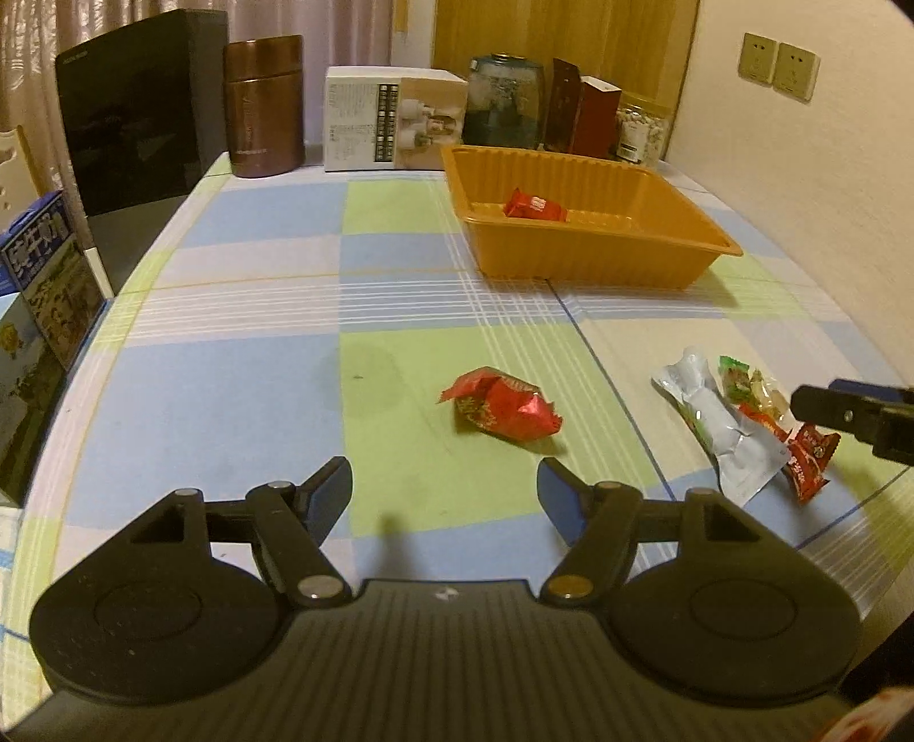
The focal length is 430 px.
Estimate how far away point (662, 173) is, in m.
0.68
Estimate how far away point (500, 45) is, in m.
0.56
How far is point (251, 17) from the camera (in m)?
0.95
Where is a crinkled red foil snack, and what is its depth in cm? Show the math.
Location: (499, 405)
Opposite edges: (452, 384), (559, 430)
Apparent span = sqrt((559 - 452)^2 + (430 - 384)^2) = 116 px
Actual span ≈ 6.2 cm
Distance from the camera = focal length * actual span / apparent span = 430 * 6.2 / 116 = 23.0 cm
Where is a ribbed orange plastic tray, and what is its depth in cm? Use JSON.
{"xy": [589, 251], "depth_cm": 33.0}
